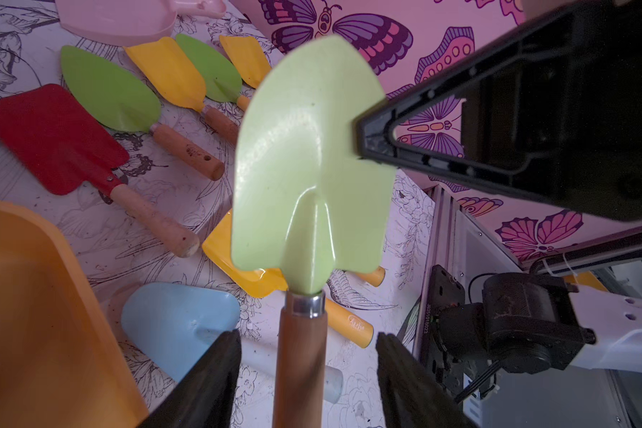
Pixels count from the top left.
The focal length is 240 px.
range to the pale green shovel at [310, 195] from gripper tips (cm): 6
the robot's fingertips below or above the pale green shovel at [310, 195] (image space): below
